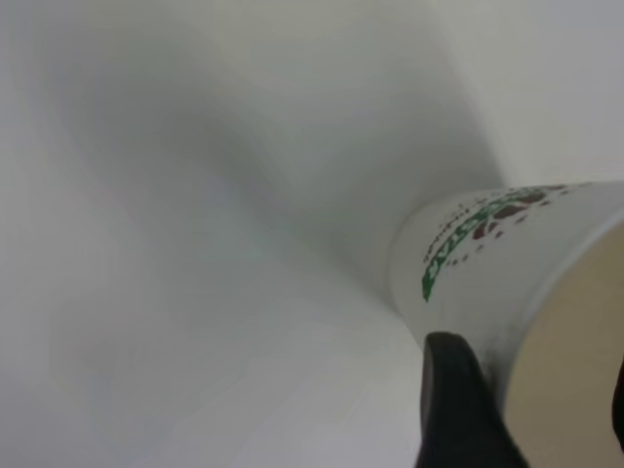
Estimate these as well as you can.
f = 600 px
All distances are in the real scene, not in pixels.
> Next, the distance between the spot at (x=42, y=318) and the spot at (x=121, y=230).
Around 4.2 cm.
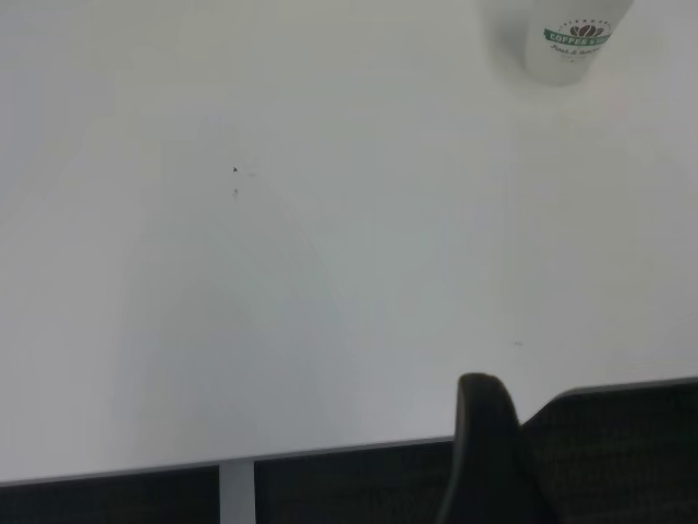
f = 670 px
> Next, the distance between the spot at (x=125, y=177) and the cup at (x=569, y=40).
Around 38.1 cm.
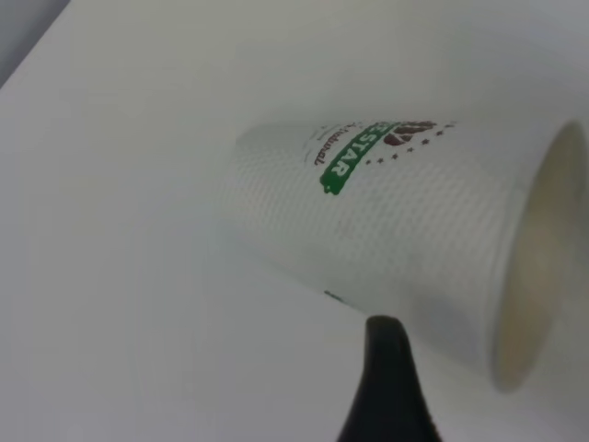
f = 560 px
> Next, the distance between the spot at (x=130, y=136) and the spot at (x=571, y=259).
Around 25.2 cm.
